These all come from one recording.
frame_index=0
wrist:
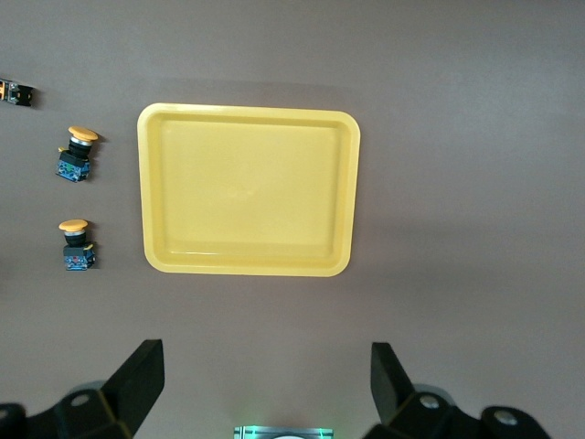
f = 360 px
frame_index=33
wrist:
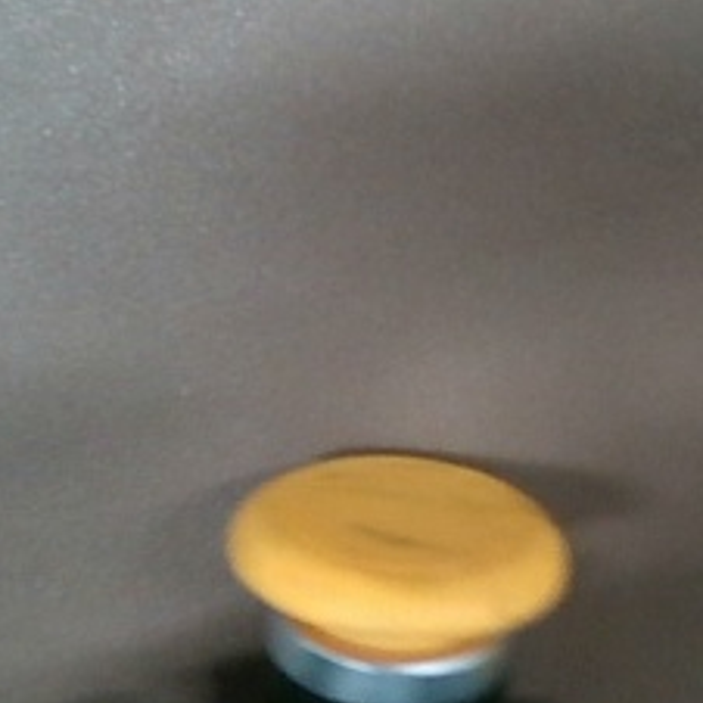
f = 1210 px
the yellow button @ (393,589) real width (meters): 0.038
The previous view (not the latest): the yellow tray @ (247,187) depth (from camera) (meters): 0.572
